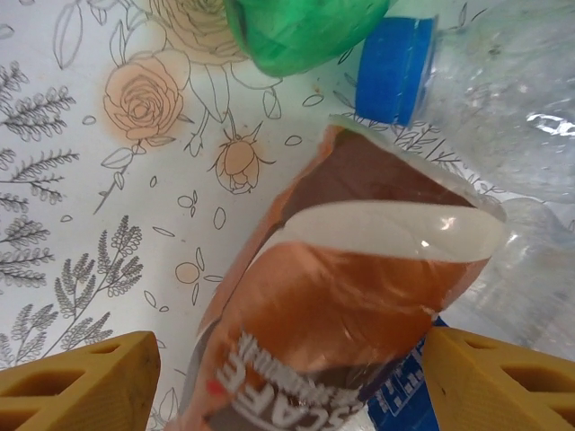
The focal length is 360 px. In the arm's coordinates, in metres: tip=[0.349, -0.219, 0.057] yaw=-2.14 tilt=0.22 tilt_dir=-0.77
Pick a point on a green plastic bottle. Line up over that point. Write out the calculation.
Green plastic bottle: at (305, 27)
Spot straight below the gripper: (290, 347)
Error right in the picture ≈ 0.006 m
Error up in the picture ≈ 0.080 m
Picture right, in the arm's axes = (cos(yaw), sin(yaw)) = (cos(-2.14), sin(-2.14)) = (-0.539, -0.842)
Picture up, in the arm's axes = (-sin(yaw), cos(yaw)) = (0.842, -0.539)
Move = error right × picture right + error up × picture up = 0.006 × (-0.539, -0.842) + 0.080 × (0.842, -0.539) = (0.064, -0.048) m
Target = tip + move = (0.349, -0.219) + (0.064, -0.048) = (0.413, -0.267) m
Distance to move = √(0.064² + (-0.048)²) = 0.080 m
Already lined up (within 0.02 m)? 0.080 ≥ 0.02, so no
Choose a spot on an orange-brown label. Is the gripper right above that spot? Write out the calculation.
Orange-brown label: at (341, 296)
Spot straight below the gripper: (290, 347)
Error right in the picture ≈ 0.011 m
Error up in the picture ≈ 0.021 m
Picture right, in the arm's axes = (cos(yaw), sin(yaw)) = (cos(-2.14), sin(-2.14)) = (-0.539, -0.842)
Picture up, in the arm's axes = (-sin(yaw), cos(yaw)) = (0.842, -0.539)
Move = error right × picture right + error up × picture up = 0.011 × (-0.539, -0.842) + 0.021 × (0.842, -0.539) = (0.012, -0.021) m
Target = tip + move = (0.349, -0.219) + (0.012, -0.021) = (0.361, -0.240) m
Distance to move = √(0.012² + (-0.021)²) = 0.024 m
Lined up (within 0.02 m)? 0.024 ≥ 0.02, so no
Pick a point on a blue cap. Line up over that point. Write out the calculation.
Blue cap: at (393, 67)
Spot straight below the gripper: (290, 347)
Error right in the picture ≈ 0.031 m
Error up in the picture ≈ 0.072 m
Picture right, in the arm's axes = (cos(yaw), sin(yaw)) = (cos(-2.14), sin(-2.14)) = (-0.539, -0.842)
Picture up, in the arm's axes = (-sin(yaw), cos(yaw)) = (0.842, -0.539)
Move = error right × picture right + error up × picture up = 0.031 × (-0.539, -0.842) + 0.072 × (0.842, -0.539) = (0.044, -0.065) m
Target = tip + move = (0.349, -0.219) + (0.044, -0.065) = (0.393, -0.284) m
Distance to move = √(0.044² + (-0.065)²) = 0.078 m
Already lined up (within 0.02 m)? 0.078 ≥ 0.02, so no
